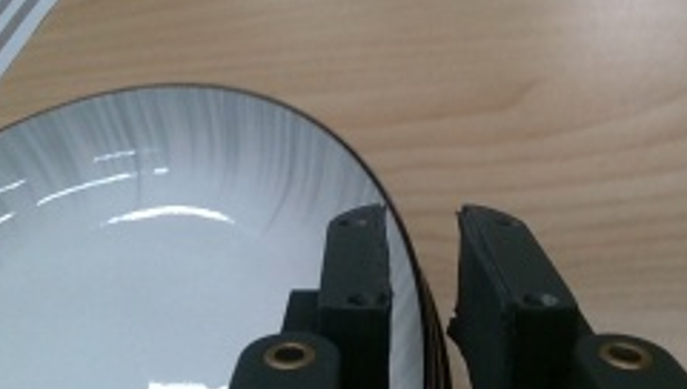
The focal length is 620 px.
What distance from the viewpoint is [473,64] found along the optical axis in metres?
0.223

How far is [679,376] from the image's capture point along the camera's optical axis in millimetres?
65

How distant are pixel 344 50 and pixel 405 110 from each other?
1.83 inches

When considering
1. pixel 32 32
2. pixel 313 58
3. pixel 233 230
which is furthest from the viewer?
pixel 32 32

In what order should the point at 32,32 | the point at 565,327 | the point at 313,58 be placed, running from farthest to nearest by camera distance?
the point at 32,32 → the point at 313,58 → the point at 565,327

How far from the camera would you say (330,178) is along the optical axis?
0.499 ft

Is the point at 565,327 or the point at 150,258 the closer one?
the point at 565,327

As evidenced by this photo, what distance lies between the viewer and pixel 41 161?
0.621ft

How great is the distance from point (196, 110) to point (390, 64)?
0.088 m

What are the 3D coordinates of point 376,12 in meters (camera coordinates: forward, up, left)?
(0.260, 0.075, -0.014)

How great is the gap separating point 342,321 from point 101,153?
13.8 cm

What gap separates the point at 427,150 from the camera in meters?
0.203

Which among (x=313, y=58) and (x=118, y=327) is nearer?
(x=118, y=327)

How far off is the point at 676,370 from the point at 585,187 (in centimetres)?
11.7

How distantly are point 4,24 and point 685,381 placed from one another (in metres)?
0.385

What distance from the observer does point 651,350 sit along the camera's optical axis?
70 mm

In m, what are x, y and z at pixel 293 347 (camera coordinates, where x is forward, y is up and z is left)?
(0.071, -0.018, 0.006)

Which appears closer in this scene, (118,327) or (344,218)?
(344,218)

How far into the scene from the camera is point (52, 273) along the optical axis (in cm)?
19.0

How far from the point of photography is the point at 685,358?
0.139m

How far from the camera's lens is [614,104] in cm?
19.3

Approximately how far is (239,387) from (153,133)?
133 millimetres

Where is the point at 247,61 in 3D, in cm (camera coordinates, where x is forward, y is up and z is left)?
(26.4, 5.5, 4.0)
